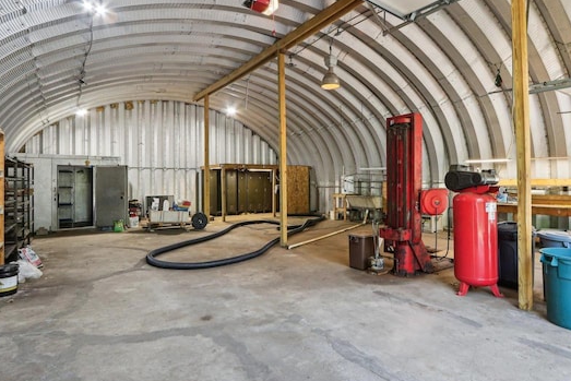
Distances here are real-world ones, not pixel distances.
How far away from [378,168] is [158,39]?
23.1ft

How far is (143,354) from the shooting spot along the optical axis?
116 inches

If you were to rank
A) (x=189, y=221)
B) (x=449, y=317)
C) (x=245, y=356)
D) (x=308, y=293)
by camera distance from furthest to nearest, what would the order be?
(x=189, y=221)
(x=308, y=293)
(x=449, y=317)
(x=245, y=356)

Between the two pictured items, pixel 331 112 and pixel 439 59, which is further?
pixel 331 112

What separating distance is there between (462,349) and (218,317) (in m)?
2.31

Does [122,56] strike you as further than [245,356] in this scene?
Yes

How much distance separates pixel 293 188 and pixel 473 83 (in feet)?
26.5

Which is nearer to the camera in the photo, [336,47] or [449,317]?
[449,317]

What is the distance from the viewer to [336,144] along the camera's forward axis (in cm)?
1253

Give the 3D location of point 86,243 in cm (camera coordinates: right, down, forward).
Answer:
(-464, 124, 843)

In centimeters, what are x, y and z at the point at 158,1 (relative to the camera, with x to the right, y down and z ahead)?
(-229, -343, 627)

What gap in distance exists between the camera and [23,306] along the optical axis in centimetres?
420

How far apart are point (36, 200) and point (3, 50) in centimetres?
516

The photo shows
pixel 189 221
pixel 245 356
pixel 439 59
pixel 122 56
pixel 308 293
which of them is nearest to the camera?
pixel 245 356

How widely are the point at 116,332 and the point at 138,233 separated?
733 cm

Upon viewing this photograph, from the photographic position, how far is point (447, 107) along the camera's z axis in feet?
27.6

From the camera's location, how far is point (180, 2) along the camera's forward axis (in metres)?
6.40

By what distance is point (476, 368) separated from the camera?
256 cm

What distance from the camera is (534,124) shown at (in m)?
7.43

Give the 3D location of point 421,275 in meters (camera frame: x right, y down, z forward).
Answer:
(2.05, 1.27, 5.15)

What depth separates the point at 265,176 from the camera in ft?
48.1

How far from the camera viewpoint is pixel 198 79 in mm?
11303

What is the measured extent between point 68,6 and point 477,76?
26.2 ft
